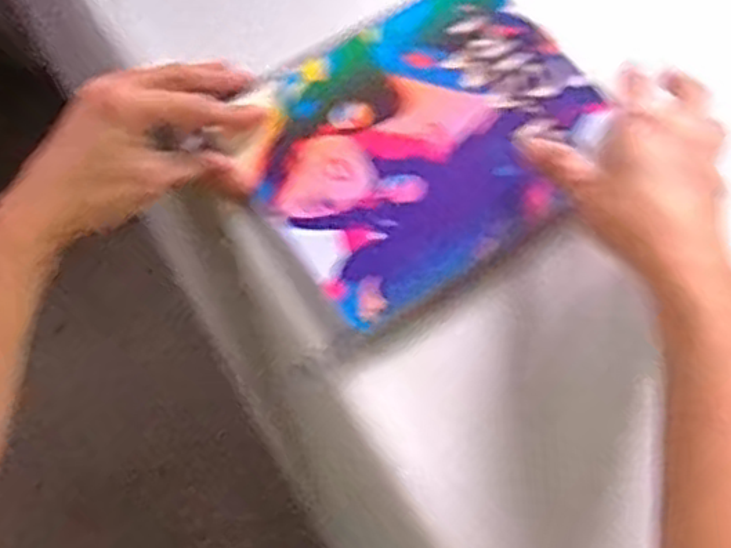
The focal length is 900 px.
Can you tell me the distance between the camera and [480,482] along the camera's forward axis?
1.431 ft

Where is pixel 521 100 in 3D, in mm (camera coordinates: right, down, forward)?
(87, -97, 496)

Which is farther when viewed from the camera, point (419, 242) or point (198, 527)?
point (198, 527)

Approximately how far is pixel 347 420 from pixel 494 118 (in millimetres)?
182

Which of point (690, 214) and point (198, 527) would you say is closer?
point (690, 214)

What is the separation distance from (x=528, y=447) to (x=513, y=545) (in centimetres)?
4.6

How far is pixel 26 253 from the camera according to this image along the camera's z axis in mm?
416

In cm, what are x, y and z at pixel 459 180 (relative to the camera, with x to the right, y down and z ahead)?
(5.0, -5.0, 47.3)

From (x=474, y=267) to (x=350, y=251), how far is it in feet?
0.21

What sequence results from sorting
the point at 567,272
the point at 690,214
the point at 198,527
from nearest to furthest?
the point at 690,214
the point at 567,272
the point at 198,527

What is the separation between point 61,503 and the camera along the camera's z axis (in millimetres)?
1214

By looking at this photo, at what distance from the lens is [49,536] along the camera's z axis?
1205mm

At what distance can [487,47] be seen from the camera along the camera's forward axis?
505mm

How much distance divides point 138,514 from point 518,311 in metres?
0.90

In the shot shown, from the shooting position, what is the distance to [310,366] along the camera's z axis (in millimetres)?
437

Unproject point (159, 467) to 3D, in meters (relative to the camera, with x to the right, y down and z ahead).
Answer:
(-0.278, 0.260, 1.222)

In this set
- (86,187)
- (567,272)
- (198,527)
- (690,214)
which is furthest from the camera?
(198,527)

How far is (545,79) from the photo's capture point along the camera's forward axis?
501 mm

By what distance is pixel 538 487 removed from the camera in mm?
433

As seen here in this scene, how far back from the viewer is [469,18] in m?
0.51

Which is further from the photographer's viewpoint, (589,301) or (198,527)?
(198,527)

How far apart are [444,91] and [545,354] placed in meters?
0.15

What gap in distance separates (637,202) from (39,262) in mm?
275
